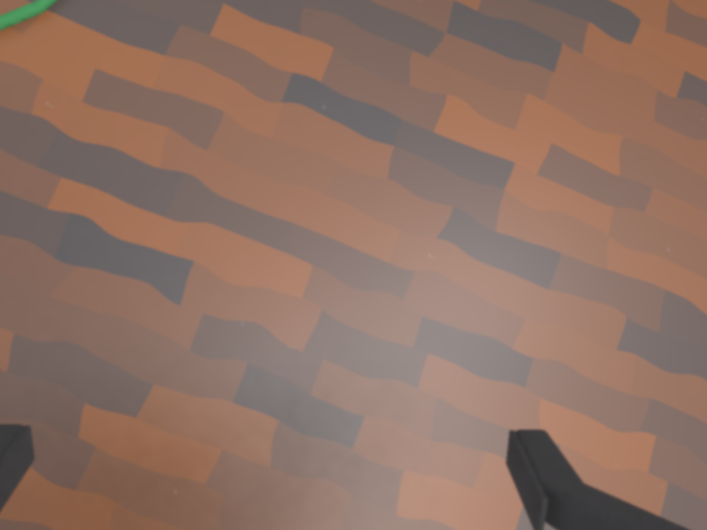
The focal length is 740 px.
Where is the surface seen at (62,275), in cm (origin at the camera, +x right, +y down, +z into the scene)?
(-10.4, 0.4, 25.9)

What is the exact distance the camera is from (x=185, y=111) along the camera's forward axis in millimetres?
280

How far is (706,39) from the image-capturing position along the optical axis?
0.335 meters

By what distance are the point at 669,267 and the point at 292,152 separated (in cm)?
16.3

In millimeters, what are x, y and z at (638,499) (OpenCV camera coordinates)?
(110, 91, 288)

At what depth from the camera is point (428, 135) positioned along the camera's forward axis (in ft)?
0.979

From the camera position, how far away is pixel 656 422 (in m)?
0.295

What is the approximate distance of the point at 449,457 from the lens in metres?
0.275

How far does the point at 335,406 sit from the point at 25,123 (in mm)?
154

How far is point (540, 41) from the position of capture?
0.317m

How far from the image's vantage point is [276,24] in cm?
29.4

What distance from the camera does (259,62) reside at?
0.290 m

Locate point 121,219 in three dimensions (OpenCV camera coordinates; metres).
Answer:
(-0.085, -0.017, 0.267)

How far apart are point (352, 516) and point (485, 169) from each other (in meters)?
0.144

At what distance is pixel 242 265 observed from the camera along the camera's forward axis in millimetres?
273

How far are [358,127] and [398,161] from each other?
0.021 meters

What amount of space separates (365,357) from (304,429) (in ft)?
0.115
